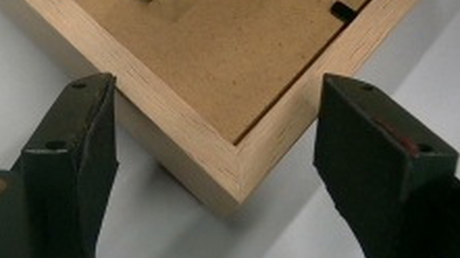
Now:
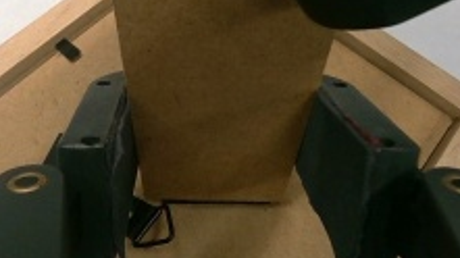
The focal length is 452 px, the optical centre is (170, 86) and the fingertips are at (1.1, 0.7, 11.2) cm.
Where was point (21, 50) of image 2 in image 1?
out of view
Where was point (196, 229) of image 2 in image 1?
out of view
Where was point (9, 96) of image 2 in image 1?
out of view
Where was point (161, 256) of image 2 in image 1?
[163, 8]
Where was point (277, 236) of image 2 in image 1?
[270, 1]
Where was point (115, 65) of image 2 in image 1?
out of view
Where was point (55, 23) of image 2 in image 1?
out of view
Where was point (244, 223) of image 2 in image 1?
out of view
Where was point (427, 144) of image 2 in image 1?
out of view
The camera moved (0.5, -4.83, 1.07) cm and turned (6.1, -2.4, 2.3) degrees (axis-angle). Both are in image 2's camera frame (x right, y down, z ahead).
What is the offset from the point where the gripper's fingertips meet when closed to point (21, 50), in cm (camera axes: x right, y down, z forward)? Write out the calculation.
In image 1: out of view, so can't triangulate
Depth ~ 12.9 cm
Right of the camera = (x - centre x) * depth / focal length = (21 - 170) * 12.9 / 452 = -4.3 cm
Down from the camera = (y - centre y) * depth / focal length = (50 - 86) * 12.9 / 452 = -1.0 cm
Offset = (right, down, depth) - fingertips = (-4.3, -1.0, 12.9) - (1.1, 0.7, 11.2) = (-5.4, -1.7, 1.7) cm
Between the fingers? no
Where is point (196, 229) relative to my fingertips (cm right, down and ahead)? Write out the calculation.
In image 1: out of view, so can't triangulate
Depth ~ 11.1 cm
Right of the camera = (x - centre x) * depth / focal length = (196 - 170) * 11.1 / 452 = 0.6 cm
Down from the camera = (y - centre y) * depth / focal length = (229 - 86) * 11.1 / 452 = 3.5 cm
Offset = (right, down, depth) - fingertips = (0.6, 3.5, 11.1) - (1.1, 0.7, 11.2) = (-0.5, 2.8, -0.1) cm
Between the fingers? no
